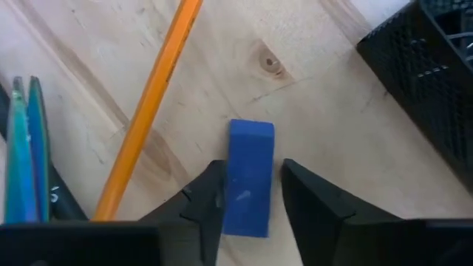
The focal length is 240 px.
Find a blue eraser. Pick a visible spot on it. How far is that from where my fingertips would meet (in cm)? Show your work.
Where the fingertips would meet: pixel (259, 174), depth ≈ 10.9 cm
Blue eraser: pixel (248, 177), depth ≈ 10.4 cm
Forward = object depth - fingertip depth = 10.4 - 10.9 = -0.5 cm
Right of the fingertips ≈ -0.5 cm
Down from the fingertips ≈ 0.1 cm
Total distance = √(forward² + right² + down²) = √((-0.5)² + (-0.5)² + 0.1²) = 0.7 cm
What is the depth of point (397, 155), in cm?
11.2
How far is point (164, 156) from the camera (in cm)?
11.0
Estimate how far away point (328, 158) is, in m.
0.112
